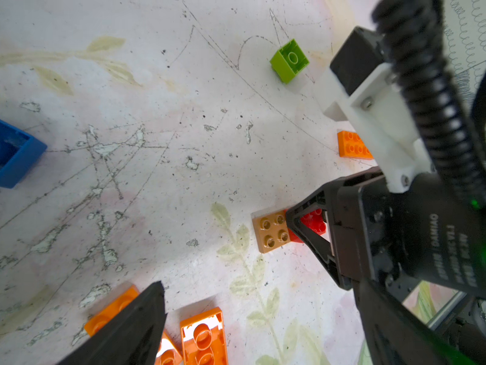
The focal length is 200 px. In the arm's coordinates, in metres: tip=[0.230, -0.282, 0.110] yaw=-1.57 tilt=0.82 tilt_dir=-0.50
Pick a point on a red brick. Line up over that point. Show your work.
Red brick: pixel (315, 221)
Going straight down, the gripper lands at: (212, 262)
Offset right in the image ≈ 0.089 m
Offset up in the image ≈ 0.033 m
Image right, in the arm's axes = (cos(yaw), sin(yaw)) = (cos(-1.57), sin(-1.57)) = (0.001, -1.000)
Image up, in the arm's axes = (-sin(yaw), cos(yaw)) = (1.000, 0.001)
Move = offset right · image right + offset up · image up = 0.089 · (0.001, -1.000) + 0.033 · (1.000, 0.001) = (0.033, -0.089) m
Goal = tip + move = (0.230, -0.282) + (0.033, -0.089) = (0.263, -0.371) m
Distance to move = √(0.033² + (-0.089)²) = 0.095 m
Lined up already (within 0.02 m)? 0.095 ≥ 0.02, so no
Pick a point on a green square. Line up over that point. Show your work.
Green square: pixel (289, 59)
Going straight down, the gripper lands at: (212, 262)
Offset right in the image ≈ 0.068 m
Offset up in the image ≈ 0.200 m
Image right, in the arm's axes = (cos(yaw), sin(yaw)) = (cos(-1.57), sin(-1.57)) = (0.001, -1.000)
Image up, in the arm's axes = (-sin(yaw), cos(yaw)) = (1.000, 0.001)
Move = offset right · image right + offset up · image up = 0.068 · (0.001, -1.000) + 0.200 · (1.000, 0.001) = (0.200, -0.068) m
Goal = tip + move = (0.230, -0.282) + (0.200, -0.068) = (0.430, -0.350) m
Distance to move = √(0.200² + (-0.068)²) = 0.211 m
Lined up already (within 0.02 m)? 0.211 ≥ 0.02, so no
